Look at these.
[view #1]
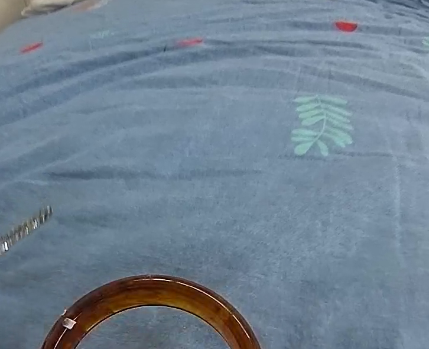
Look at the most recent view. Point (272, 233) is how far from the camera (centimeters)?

about 18.5 cm

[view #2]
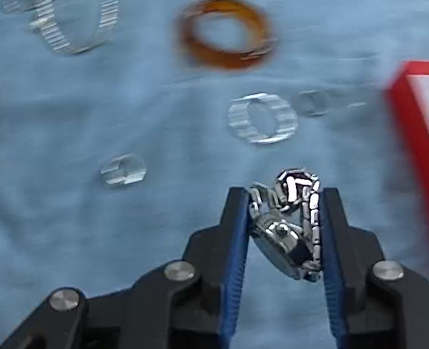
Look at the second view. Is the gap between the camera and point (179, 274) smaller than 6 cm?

nope

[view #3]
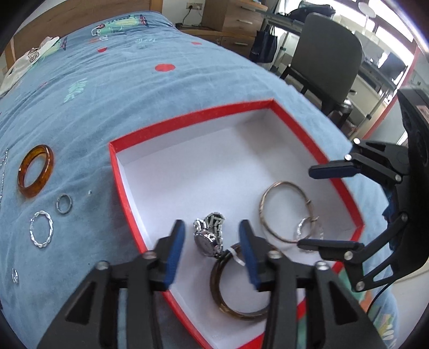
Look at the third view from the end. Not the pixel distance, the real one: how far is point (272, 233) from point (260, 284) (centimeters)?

about 3.3 cm

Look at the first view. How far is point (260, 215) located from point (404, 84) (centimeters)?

about 26.6 cm

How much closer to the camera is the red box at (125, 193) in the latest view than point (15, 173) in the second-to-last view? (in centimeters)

11.4 cm

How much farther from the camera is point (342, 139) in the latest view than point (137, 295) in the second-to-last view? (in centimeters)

18.5 cm

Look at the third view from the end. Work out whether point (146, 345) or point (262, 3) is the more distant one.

point (262, 3)

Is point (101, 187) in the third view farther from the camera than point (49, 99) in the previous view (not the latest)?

nope

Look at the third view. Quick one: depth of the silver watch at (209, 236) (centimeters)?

about 12.2 cm

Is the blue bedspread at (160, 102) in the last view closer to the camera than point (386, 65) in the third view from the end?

yep

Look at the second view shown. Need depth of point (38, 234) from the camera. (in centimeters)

about 21.3 cm

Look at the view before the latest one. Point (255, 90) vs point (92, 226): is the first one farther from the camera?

yep

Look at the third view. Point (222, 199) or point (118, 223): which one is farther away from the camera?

point (222, 199)

